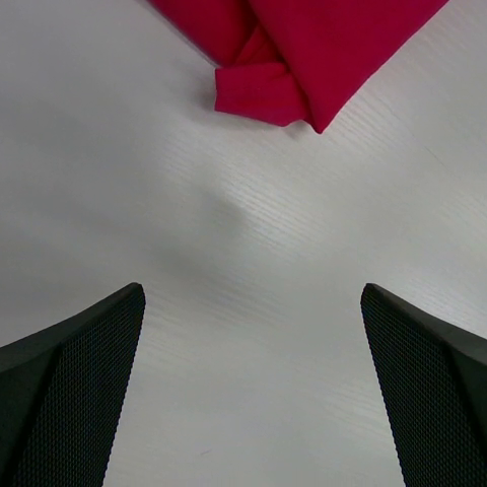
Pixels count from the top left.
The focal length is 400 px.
Query: Is the fingertip distance to the crimson cloth at 294,58 shorter than 300 mm?
Result: yes
